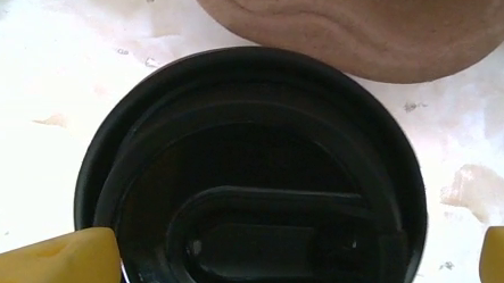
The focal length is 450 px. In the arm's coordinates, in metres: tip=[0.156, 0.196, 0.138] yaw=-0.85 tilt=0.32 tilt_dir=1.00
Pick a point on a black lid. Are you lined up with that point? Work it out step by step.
Black lid: at (255, 183)
Where the gripper would land: (303, 231)
Gap right in the picture ~ -0.011 m
Gap up in the picture ~ 0.011 m
Picture right, in the arm's axes = (cos(yaw), sin(yaw)) = (cos(-0.85), sin(-0.85)) = (0.660, -0.751)
Picture up, in the arm's axes = (-sin(yaw), cos(yaw)) = (0.751, 0.660)
Move = gap right * picture right + gap up * picture up = -0.011 * (0.660, -0.751) + 0.011 * (0.751, 0.660) = (0.001, 0.016) m
New position = tip + move = (0.156, 0.196) + (0.001, 0.016) = (0.157, 0.212) m
Distance to move = sqrt(0.001**2 + 0.016**2) = 0.016 m
Lined up (within 0.02 m)? 0.016 < 0.02, so yes
